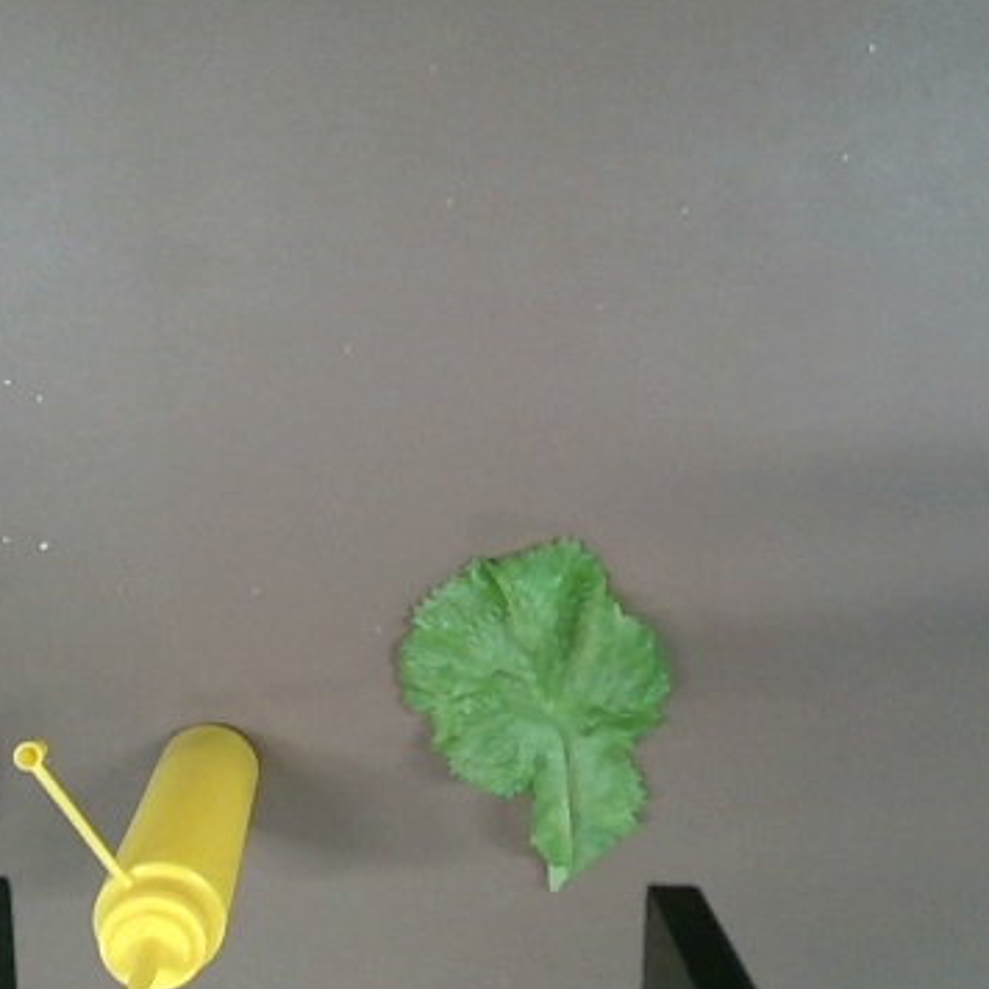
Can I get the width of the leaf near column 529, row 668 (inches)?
4.5in
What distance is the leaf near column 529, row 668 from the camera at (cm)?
50.0cm
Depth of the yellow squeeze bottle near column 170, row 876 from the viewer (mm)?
384mm
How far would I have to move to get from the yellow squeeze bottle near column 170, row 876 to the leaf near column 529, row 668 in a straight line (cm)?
19.2cm
